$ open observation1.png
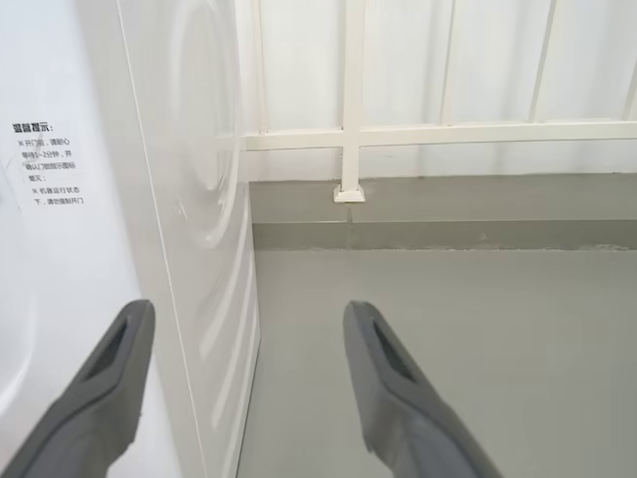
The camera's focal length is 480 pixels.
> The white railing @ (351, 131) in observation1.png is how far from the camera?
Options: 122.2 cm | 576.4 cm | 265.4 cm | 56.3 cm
122.2 cm
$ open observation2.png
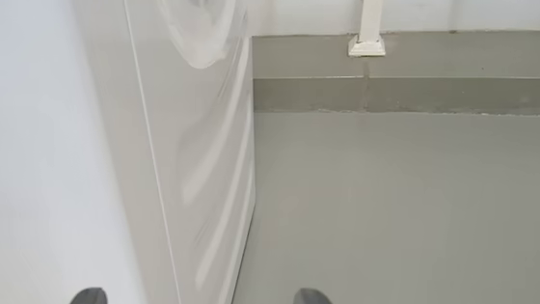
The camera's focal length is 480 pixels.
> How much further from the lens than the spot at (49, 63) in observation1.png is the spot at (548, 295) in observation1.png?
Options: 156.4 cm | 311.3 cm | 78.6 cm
78.6 cm
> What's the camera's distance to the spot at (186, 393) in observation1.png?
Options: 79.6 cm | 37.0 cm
37.0 cm
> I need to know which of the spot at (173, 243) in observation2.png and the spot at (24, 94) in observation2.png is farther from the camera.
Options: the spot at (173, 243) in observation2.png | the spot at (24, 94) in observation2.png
the spot at (173, 243) in observation2.png
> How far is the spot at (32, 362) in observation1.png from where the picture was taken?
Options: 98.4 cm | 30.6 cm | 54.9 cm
30.6 cm
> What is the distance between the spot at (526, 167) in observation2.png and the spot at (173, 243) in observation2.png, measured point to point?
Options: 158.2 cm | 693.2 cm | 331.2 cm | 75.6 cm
75.6 cm
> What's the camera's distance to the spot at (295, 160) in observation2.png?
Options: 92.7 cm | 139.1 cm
92.7 cm
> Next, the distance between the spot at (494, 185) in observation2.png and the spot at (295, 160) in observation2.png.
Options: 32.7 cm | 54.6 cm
32.7 cm
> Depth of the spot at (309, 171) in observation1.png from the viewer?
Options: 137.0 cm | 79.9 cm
137.0 cm
